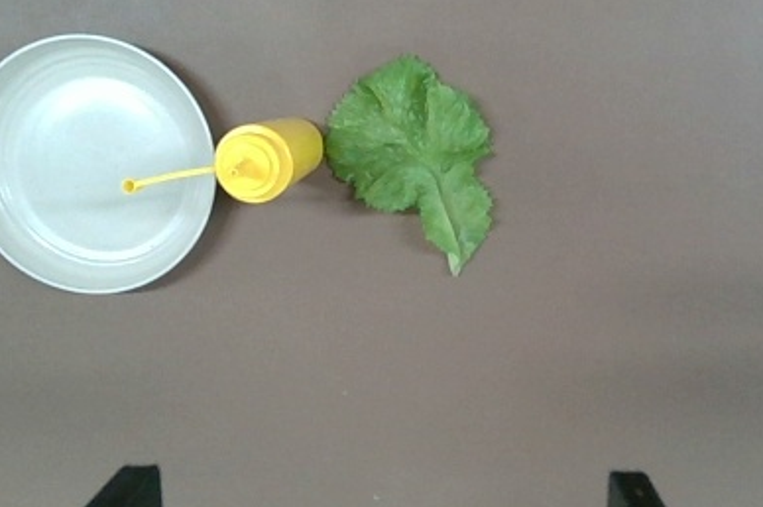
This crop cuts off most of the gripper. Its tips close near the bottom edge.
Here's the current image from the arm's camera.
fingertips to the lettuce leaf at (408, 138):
43.5 cm
